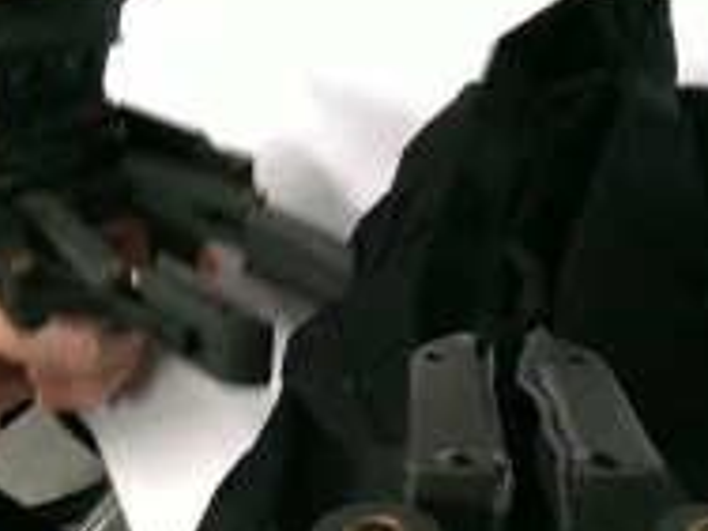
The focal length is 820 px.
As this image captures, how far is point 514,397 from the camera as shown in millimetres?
113

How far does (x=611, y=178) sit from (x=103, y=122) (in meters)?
0.170

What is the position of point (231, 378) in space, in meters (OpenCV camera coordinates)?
(-0.032, 0.030, 0.218)

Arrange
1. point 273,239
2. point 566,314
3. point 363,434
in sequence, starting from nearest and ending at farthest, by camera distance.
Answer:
point 566,314, point 363,434, point 273,239

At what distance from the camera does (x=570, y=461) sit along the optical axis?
0.081 metres

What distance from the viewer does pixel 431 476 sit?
79 mm

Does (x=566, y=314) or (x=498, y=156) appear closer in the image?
(x=566, y=314)

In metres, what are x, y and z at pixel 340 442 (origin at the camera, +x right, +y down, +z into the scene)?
(-0.003, 0.048, 0.219)

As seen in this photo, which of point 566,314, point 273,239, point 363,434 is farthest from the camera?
point 273,239

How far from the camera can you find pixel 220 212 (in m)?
0.266

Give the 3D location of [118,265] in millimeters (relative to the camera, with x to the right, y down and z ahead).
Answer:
(-62, 1, 224)

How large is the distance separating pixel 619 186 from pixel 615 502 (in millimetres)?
123

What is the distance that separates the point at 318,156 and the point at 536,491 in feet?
0.818

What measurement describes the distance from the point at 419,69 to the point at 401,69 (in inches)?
0.44

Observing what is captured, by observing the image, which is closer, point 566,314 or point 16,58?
point 566,314

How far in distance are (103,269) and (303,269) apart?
55 millimetres

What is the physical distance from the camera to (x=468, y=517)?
79 millimetres

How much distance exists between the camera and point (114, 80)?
531mm

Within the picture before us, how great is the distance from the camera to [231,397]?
11.17 inches

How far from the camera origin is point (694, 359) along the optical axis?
0.172 meters

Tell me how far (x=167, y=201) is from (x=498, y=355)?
0.170 m

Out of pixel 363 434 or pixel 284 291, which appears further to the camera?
pixel 284 291

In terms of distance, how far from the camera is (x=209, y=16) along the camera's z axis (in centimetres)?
47.8
